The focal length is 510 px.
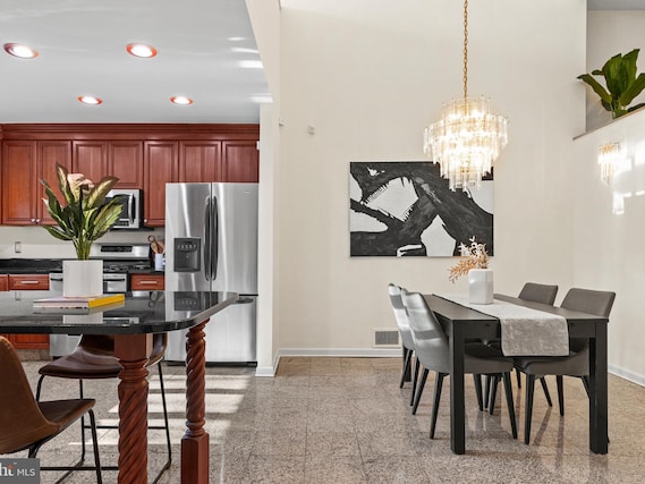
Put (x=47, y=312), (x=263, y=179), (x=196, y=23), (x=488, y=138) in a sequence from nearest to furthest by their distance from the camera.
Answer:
(x=47, y=312) < (x=196, y=23) < (x=488, y=138) < (x=263, y=179)

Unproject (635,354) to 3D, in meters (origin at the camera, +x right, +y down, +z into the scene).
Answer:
(2.76, 0.99, 4.46)

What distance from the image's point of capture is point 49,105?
4653mm

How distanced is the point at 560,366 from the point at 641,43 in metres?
4.50

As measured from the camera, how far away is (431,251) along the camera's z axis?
5.48 m

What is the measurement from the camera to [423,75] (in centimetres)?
555

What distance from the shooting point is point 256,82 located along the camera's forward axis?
158 inches

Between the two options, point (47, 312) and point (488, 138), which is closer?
point (47, 312)

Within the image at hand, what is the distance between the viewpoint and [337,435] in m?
3.10

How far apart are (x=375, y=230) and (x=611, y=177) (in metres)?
2.32

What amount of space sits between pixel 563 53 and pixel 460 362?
13.9ft

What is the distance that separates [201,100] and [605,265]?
409 centimetres

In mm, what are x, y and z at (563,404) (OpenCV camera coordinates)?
(1749, 1174, 3658)

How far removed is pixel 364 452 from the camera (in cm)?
284

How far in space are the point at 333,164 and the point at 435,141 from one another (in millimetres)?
1615

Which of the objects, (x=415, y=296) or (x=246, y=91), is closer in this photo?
(x=415, y=296)

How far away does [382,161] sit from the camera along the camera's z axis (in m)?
5.53

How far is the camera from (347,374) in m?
4.68

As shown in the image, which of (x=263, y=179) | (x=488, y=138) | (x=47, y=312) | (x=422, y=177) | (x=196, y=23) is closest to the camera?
(x=47, y=312)

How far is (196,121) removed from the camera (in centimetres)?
524

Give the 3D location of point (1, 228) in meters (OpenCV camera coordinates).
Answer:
(-3.50, -0.15, 5.54)

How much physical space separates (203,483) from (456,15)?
5.23 metres

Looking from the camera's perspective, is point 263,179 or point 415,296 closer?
point 415,296
